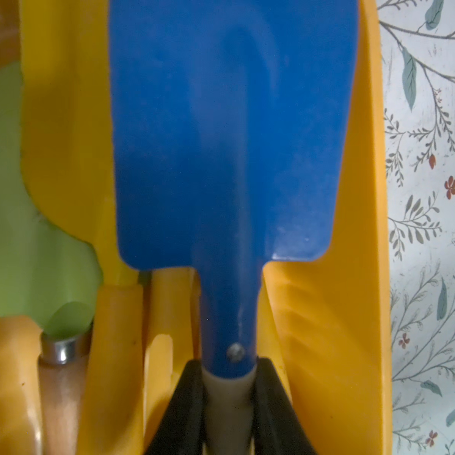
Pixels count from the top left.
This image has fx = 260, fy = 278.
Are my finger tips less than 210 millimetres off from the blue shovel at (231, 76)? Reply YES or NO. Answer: YES
